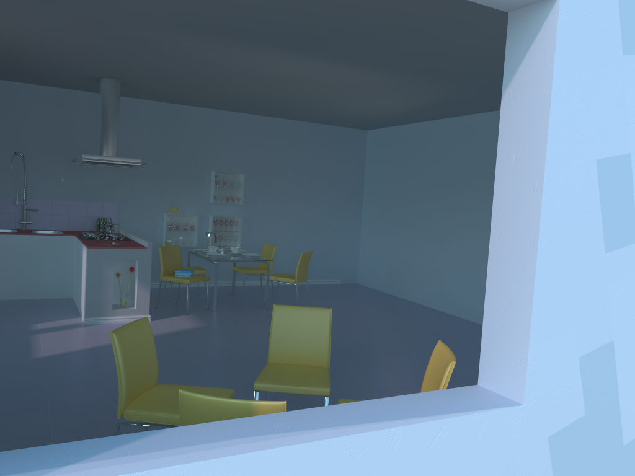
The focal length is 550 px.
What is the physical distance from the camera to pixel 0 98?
255 inches

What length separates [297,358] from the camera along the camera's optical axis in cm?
316

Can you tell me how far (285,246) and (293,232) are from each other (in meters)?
0.26

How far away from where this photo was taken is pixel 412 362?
467 cm

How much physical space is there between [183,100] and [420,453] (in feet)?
20.8

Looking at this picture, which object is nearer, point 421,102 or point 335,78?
point 335,78

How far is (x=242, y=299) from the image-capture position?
6.98 meters

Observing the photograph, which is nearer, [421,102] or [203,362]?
[203,362]

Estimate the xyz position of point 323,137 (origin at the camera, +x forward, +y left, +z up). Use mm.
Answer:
(8514, -91, 1560)

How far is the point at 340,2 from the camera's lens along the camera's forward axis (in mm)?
3268

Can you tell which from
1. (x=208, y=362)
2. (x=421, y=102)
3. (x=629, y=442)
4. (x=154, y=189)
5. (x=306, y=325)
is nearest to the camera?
(x=629, y=442)

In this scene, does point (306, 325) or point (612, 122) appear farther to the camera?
point (306, 325)

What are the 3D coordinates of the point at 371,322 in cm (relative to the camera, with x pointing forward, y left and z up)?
(613, -60, -94)

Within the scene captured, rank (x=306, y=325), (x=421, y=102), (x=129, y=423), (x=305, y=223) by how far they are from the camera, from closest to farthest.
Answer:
(x=129, y=423)
(x=306, y=325)
(x=421, y=102)
(x=305, y=223)

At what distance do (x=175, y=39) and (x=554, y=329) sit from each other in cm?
364

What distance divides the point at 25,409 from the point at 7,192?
4230mm

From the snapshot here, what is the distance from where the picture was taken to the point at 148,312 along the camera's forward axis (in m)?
5.54

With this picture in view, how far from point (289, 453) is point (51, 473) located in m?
0.53

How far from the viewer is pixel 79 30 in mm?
4205

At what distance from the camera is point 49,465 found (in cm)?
118

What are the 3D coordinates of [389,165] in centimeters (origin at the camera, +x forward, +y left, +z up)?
(827, -108, 109)

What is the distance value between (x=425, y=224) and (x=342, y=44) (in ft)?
12.2

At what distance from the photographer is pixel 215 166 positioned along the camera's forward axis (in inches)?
305
